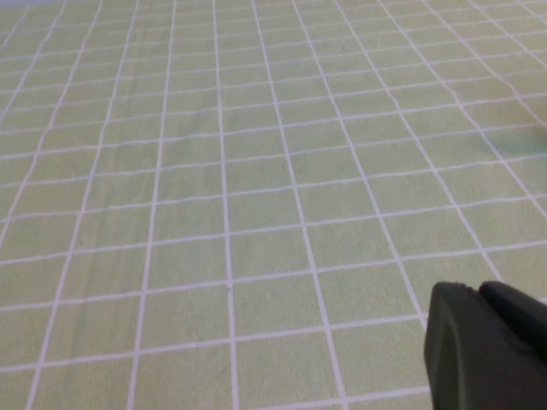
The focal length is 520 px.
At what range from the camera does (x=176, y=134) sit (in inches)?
18.00

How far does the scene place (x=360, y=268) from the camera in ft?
1.036

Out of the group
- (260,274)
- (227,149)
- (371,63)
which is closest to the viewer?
(260,274)

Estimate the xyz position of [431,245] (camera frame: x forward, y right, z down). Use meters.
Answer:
(0.327, 0.099, 0.026)

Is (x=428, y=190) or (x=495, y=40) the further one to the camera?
(x=495, y=40)

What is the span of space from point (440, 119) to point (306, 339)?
0.812ft

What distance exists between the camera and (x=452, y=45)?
0.549 metres

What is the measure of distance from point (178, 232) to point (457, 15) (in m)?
0.447

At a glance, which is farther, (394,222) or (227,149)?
(227,149)

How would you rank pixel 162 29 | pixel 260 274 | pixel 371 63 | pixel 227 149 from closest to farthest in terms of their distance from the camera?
pixel 260 274 < pixel 227 149 < pixel 371 63 < pixel 162 29

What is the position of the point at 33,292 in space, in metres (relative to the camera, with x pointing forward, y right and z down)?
(0.324, -0.149, 0.054)

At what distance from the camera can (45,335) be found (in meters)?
0.296

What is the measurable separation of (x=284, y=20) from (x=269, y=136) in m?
0.267

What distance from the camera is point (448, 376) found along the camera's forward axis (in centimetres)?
9.9

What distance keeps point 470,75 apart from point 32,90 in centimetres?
44.0

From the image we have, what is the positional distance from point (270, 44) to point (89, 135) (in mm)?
238

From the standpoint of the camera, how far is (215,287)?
1.029ft

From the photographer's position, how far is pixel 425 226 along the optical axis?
0.341m

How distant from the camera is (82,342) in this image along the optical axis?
0.290 meters

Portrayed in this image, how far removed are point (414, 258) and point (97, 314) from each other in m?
0.193

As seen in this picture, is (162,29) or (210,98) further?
(162,29)

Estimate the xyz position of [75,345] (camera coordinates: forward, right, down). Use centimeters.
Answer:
(29.0, -11.0, 7.8)

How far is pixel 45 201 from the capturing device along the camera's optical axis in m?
0.396
